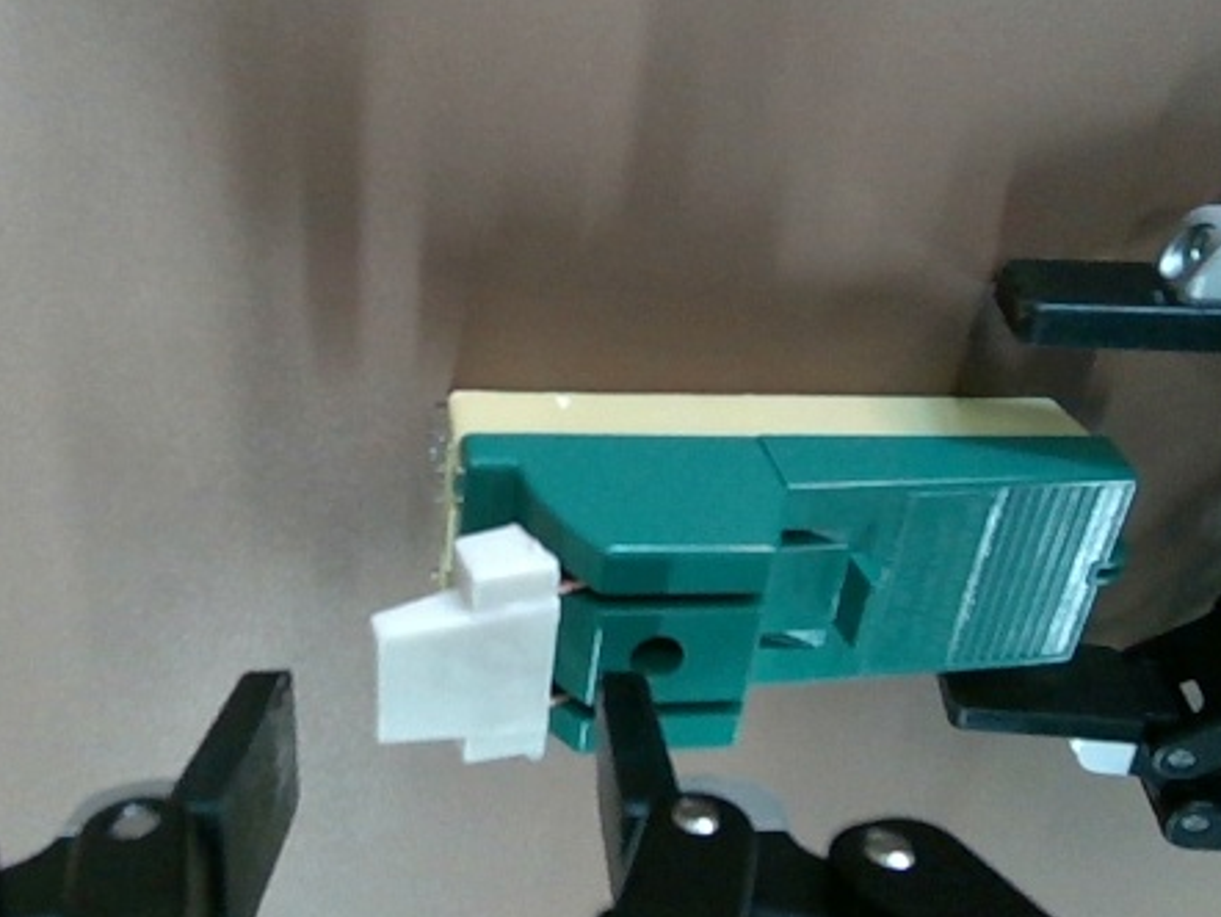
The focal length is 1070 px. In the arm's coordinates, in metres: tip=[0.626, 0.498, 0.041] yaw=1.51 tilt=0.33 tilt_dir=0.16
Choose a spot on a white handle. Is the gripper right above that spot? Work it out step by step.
White handle: at (473, 639)
Going straight down, the gripper lands at: (442, 741)
Error right in the image ≈ 0.005 m
Error up in the image ≈ 0.021 m
Image right, in the arm's axes = (cos(yaw), sin(yaw)) = (cos(1.51), sin(1.51)) = (0.061, 0.998)
Image up, in the arm's axes = (-sin(yaw), cos(yaw)) = (-0.998, 0.061)
Move = error right × image right + error up × image up = 0.005 × (0.061, 0.998) + 0.021 × (-0.998, 0.061) = (-0.021, 0.006) m
New position = tip + move = (0.626, 0.498) + (-0.021, 0.006) = (0.605, 0.504) m
Distance to move = √((-0.021)² + 0.006²) = 0.022 m
Lined up (within 0.02 m)? 0.022 ≥ 0.02, so no
